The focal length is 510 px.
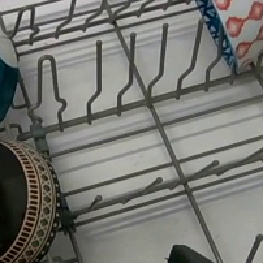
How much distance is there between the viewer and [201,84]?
0.526 meters

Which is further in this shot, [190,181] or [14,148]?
[190,181]

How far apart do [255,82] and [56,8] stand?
220 mm

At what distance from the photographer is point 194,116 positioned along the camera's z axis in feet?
1.686

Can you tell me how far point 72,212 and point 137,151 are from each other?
0.312 ft

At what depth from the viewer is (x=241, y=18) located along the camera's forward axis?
0.439 m

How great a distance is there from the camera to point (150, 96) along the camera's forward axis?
51.2cm

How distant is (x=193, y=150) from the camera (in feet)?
1.640

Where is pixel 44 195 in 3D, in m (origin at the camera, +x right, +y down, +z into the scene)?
(-0.062, 0.046, 0.358)

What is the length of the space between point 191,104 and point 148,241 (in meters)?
0.146

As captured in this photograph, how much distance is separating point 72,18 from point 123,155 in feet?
0.545

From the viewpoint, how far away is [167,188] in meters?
0.469

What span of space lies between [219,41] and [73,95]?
0.153m

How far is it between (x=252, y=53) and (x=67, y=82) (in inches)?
6.85

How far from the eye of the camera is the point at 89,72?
0.527 metres

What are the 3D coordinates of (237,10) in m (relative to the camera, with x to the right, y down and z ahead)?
(0.082, -0.094, 0.437)

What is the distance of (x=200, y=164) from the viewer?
1.620 feet

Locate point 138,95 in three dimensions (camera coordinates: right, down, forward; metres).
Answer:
(0.006, -0.034, 0.517)

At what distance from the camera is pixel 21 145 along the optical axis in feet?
1.249
